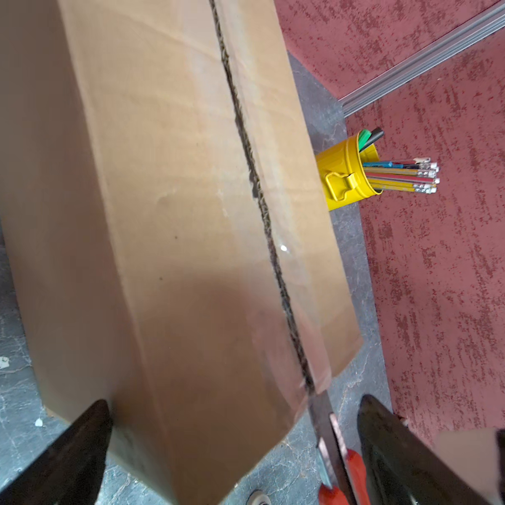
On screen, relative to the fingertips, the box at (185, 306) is higher.
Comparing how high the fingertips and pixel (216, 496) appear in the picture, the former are higher.
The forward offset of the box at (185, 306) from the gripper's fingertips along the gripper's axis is 1.1 centimetres.
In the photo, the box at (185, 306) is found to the left of the gripper.
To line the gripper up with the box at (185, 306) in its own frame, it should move 1.4 centimetres left and 3.3 centimetres up.
